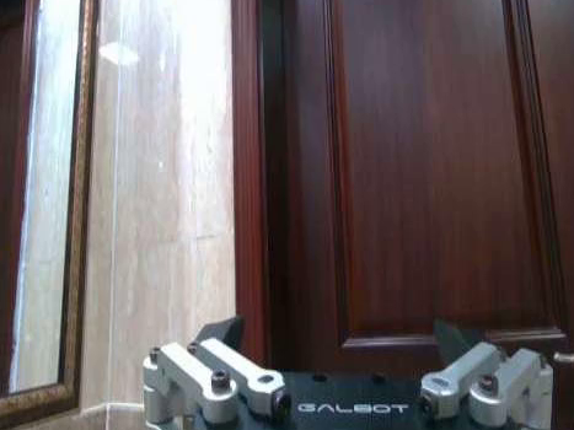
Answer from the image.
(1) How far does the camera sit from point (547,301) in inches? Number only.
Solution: 28.8
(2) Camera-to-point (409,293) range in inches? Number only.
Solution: 34.0
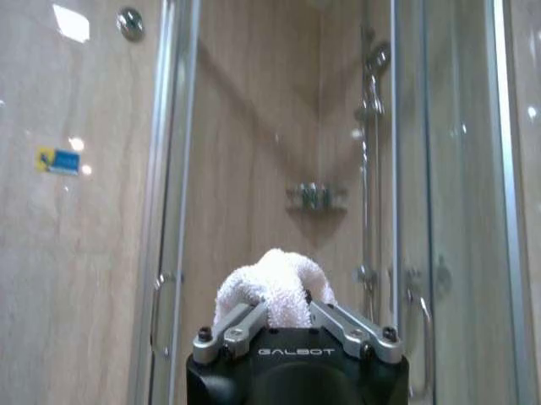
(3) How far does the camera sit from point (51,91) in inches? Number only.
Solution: 39.0
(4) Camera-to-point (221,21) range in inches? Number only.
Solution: 51.8
